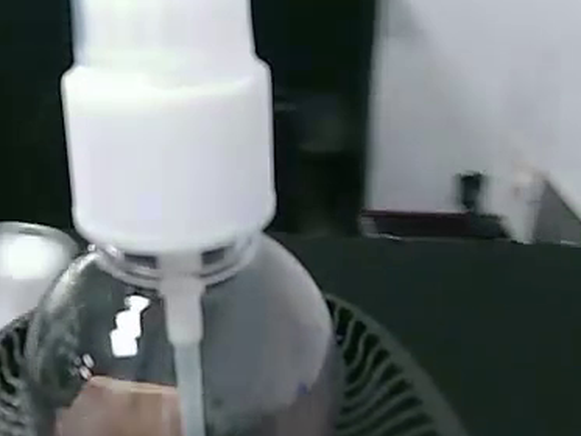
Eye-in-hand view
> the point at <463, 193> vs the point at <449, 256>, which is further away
the point at <463, 193>
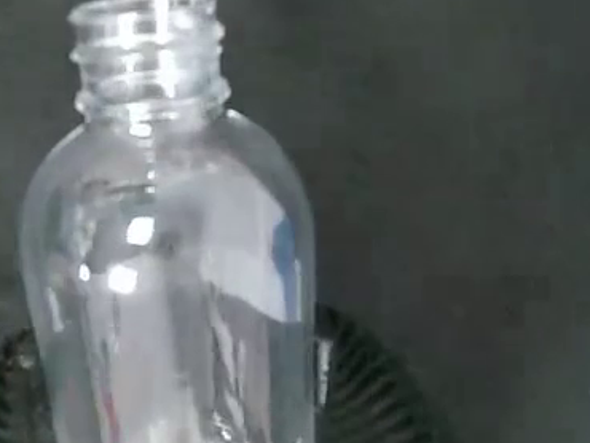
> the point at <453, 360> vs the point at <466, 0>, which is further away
the point at <453, 360>
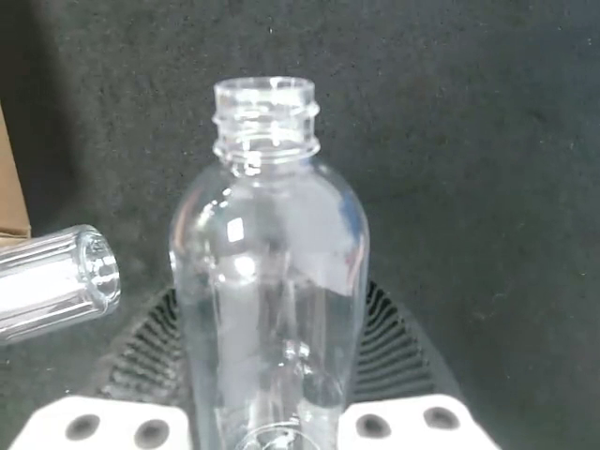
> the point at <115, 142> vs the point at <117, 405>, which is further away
the point at <115, 142>
